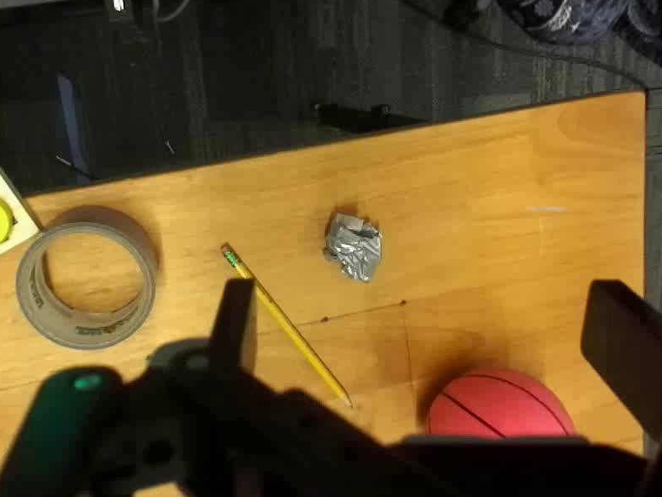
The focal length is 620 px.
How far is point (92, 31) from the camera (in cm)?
134.7
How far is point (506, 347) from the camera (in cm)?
54.3
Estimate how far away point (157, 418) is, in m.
0.110
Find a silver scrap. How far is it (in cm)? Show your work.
Location: (354, 238)
Endpoints: (326, 238), (381, 257)
Apparent span = sqrt((381 - 326)**2 + (257 - 238)**2) = 58 px
True span ~ 4.5 cm
Distance from the camera = focal length * true span / apparent span = 620 * 4.5 / 58 = 48.1 cm
